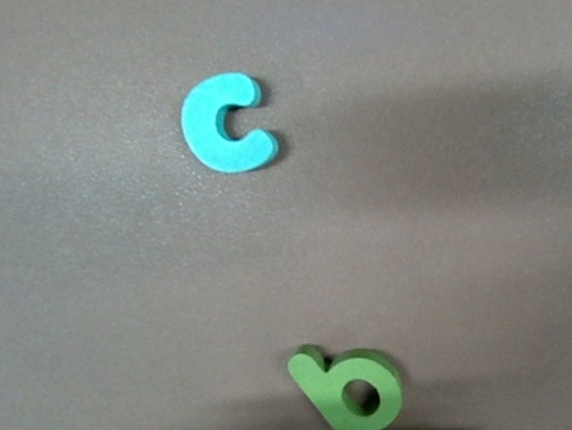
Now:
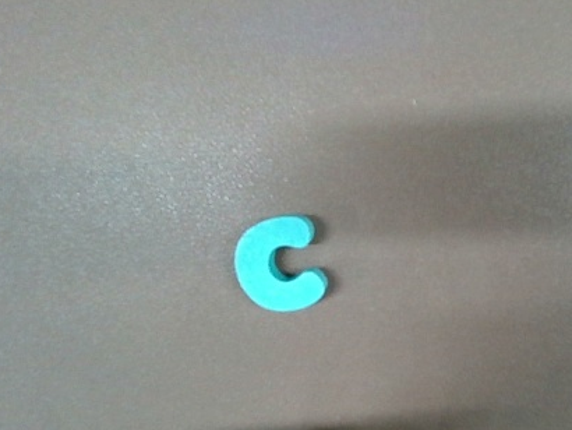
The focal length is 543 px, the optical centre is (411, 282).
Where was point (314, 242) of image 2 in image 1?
[262, 104]
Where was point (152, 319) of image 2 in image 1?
[104, 190]
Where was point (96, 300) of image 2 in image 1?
[47, 173]
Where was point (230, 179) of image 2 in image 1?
[173, 40]
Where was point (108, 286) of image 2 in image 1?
[57, 158]
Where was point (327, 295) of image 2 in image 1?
[277, 158]
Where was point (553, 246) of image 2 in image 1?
[501, 99]
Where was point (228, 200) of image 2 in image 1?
[172, 62]
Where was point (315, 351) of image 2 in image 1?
[270, 217]
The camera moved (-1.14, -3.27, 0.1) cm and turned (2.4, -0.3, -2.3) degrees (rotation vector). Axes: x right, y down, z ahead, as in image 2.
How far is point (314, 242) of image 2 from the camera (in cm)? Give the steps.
Same point in image 1: (262, 104)
Lens distortion: small
Without the rotation = (262, 104) rotated by (-2.4, 0.3, 2.3) degrees = (274, 123)
Parallax in y = 123 - 242 = -119 px
Pixels from centre = 123 - 282 = -159 px
Depth = (focal length × move down - pixels from centre × move ahead) / parallax = (543 × (-3.27) - (-159) × 0.1) / (-119) = (-1775.61 - (-15.9)) / (-119) = -1759.71 / (-119) = 14.8 cm
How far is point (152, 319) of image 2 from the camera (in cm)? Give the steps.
Same point in image 1: (104, 190)
Lens distortion: small
Without the rotation = (104, 190) rotated by (-2.4, 0.3, 2.3) degrees = (113, 201)
Parallax in y = 201 - 319 = -118 px
Pixels from centre = 201 - 282 = -81 px
Depth = (focal length × move down - pixels from centre × move ahead) / parallax = (543 × (-3.27) - (-81) × 0.1) / (-118) = (-1775.61 - (-8.1)) / (-118) = -1767.51 / (-118) = 15.0 cm
